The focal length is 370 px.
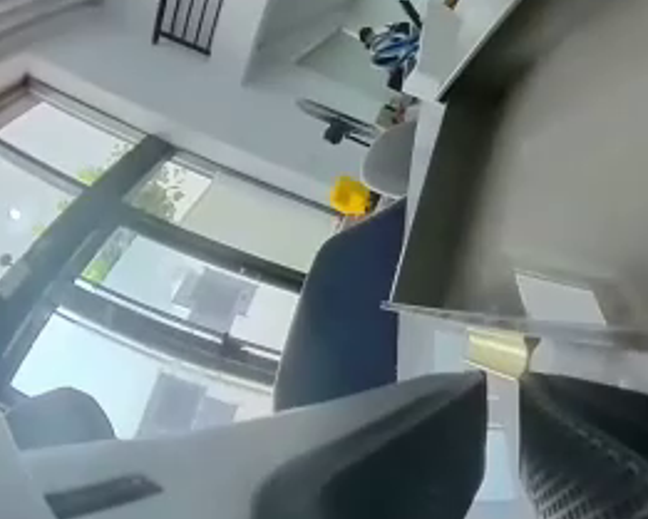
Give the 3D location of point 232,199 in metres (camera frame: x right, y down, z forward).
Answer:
(-0.855, -0.523, 3.703)

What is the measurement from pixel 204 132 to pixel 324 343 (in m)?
3.666

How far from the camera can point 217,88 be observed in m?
4.206

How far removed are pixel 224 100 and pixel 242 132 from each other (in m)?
0.578

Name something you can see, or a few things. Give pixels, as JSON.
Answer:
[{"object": "handle", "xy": [495, 351]}]

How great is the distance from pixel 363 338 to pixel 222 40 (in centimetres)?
463.0

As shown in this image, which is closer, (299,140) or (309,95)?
(299,140)

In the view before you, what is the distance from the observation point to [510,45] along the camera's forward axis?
0.603ft

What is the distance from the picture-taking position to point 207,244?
127.09 inches

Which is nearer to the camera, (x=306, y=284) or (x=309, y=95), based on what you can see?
(x=306, y=284)

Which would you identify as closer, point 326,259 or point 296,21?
point 326,259

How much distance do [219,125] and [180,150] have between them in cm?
45.3

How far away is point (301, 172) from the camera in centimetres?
372.4

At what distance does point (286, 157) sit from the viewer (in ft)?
12.475

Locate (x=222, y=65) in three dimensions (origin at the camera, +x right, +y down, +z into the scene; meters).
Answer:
(-1.320, -2.134, 4.331)

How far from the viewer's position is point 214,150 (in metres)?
3.770

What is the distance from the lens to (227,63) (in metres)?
4.297

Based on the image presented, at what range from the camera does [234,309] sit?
294.1cm
